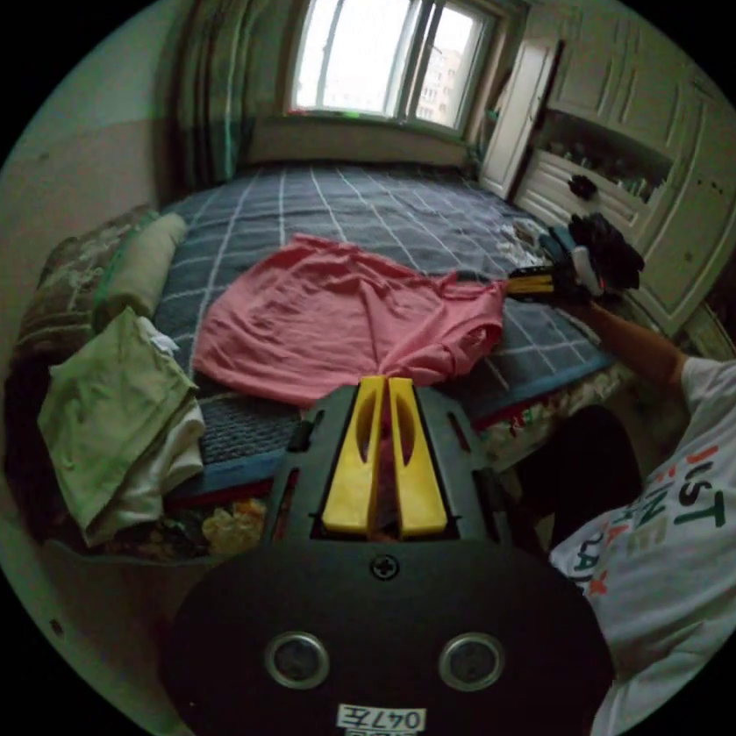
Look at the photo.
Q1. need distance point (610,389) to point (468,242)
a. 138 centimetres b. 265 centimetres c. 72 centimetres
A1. c

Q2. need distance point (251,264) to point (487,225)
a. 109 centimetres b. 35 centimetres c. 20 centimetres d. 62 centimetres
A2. a

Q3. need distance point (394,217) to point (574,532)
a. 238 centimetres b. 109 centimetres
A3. b

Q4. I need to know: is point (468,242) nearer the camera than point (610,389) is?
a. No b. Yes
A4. a

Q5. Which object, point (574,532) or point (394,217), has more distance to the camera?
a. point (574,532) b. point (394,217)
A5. b

